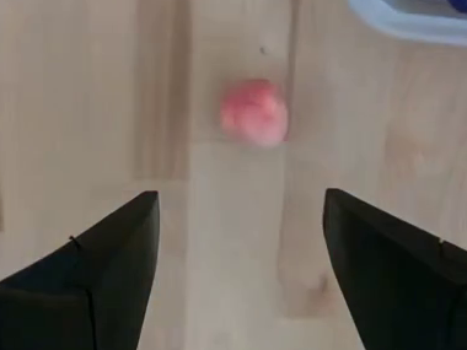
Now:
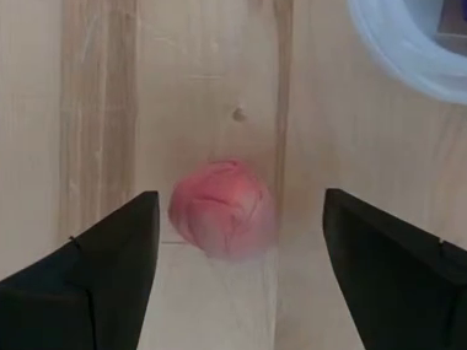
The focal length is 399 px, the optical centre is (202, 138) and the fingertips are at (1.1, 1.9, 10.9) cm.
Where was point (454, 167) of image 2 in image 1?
[405, 86]
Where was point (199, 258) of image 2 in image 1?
[238, 148]
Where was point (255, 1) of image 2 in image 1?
out of view
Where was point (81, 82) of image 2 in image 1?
[153, 29]
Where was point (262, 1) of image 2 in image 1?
out of view
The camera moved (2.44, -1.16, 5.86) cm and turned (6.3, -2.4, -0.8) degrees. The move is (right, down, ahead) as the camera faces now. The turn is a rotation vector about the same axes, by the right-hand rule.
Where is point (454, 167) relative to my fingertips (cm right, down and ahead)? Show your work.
Same point in image 1: (405, 86)
Lens distortion: small
With the camera's turn undone = (405, 86) rotated by (-6.3, 2.4, 0.8) degrees = (425, 132)
Parallax in y = 132 − 167 = -35 px
Pixels from centre = 132 − 138 = -6 px
Depth = (focal length × move down − pixels from centre × move ahead) ÷ parallax = (399 × (-1.16) − (-6) × 5.86) ÷ (-35) = (-462.84 − (-35.16)) ÷ (-35) = -427.68 ÷ (-35) = 12.2 cm
Right of the camera = (x − centre x) × depth ÷ focal length = (454 − 202) × 12.2 ÷ 399 = 7.7 cm
Down from the camera = (y − centre y) × depth ÷ focal length = (167 − 138) × 12.2 ÷ 399 = 0.9 cm
Offset = (right, down, depth) − fingertips = (7.7, 0.9, 12.2) − (1.1, 1.9, 10.9) = (6.6, -1.0, 1.3) cm
Between the fingers? no
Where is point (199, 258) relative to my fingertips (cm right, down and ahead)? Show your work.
Same point in image 1: (238, 148)
Lens distortion: small
With the camera's turn undone = (238, 148) rotated by (-6.3, 2.4, 0.8) degrees = (255, 193)
Parallax in y = 193 − 258 = -65 px
Pixels from centre = 193 − 138 = 55 px
Depth = (focal length × move down − pixels from centre × move ahead) ÷ parallax = (399 × (-1.16) − 55 × 5.86) ÷ (-65) = (-462.84 − 322.3) ÷ (-65) = -785.14 ÷ (-65) = 12.1 cm
Right of the camera = (x − centre x) × depth ÷ focal length = (199 − 202) × 12.1 ÷ 399 = -0.1 cm
Down from the camera = (y − centre y) × depth ÷ focal length = (258 − 138) × 12.1 ÷ 399 = 3.6 cm
Offset = (right, down, depth) − fingertips = (-0.1, 3.6, 12.1) − (1.1, 1.9, 10.9) = (-1.2, 1.7, 1.2) cm
Between the fingers? no
